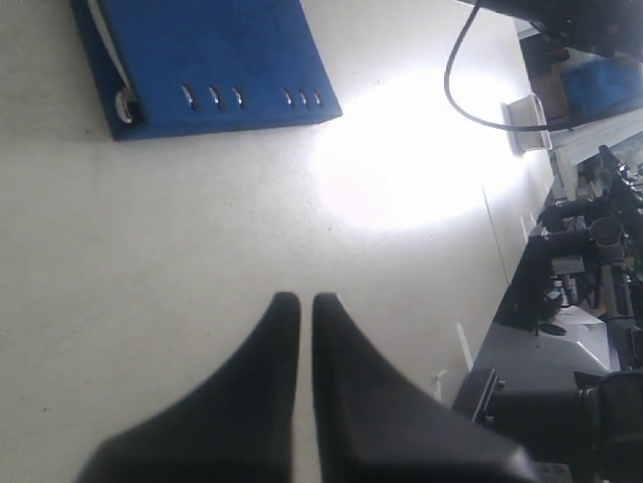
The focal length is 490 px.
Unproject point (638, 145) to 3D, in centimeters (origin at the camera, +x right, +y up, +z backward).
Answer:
(159.0, 36.8, -249.3)

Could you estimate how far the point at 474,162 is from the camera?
76.3 cm

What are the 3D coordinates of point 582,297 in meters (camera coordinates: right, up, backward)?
(0.560, -0.166, -1.065)

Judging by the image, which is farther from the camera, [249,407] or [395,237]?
[395,237]

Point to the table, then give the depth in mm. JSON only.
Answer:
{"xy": [394, 174], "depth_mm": 481}

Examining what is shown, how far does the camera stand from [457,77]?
0.79 meters

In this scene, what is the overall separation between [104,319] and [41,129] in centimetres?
7.7

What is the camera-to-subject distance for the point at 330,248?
35.1cm

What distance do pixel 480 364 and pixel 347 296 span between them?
0.28 m

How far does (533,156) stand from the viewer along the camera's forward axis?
1311mm

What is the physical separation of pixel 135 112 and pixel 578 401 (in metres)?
0.44

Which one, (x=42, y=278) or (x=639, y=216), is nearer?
(x=42, y=278)

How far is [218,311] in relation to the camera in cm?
24.8

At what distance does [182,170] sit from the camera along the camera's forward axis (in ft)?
0.81

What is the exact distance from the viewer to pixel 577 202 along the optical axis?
54.24 inches

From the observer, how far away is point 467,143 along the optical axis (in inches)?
29.67

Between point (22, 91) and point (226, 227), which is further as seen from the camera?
point (226, 227)

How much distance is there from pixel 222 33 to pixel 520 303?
108.1cm
